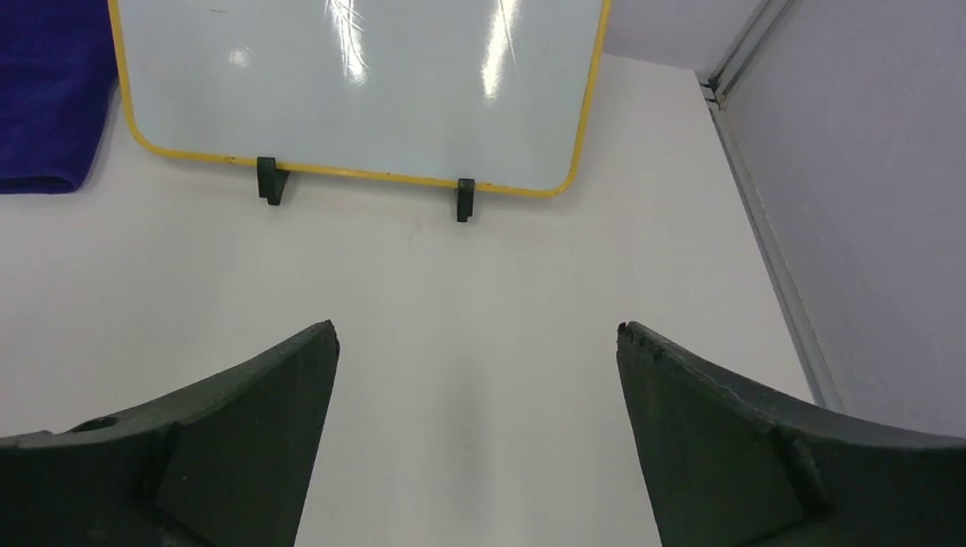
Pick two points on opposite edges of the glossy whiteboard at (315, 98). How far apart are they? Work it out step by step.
Real span ≈ 35.1 cm
Edge pixels: (123, 98), (590, 98)
Span in the image = 590 - 123 = 467 px
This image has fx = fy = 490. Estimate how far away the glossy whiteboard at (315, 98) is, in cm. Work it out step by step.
Depth = focal length · real span / span in the image = 490 · 35.1 / 467 = 36.8 cm
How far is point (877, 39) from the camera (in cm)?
44.9
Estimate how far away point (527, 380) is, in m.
0.356
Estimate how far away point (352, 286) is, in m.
0.370
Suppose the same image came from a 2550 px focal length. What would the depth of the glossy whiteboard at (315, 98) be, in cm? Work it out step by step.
Depth = focal length · real span / span in the image = 2550 · 35.1 / 467 = 191.7 cm
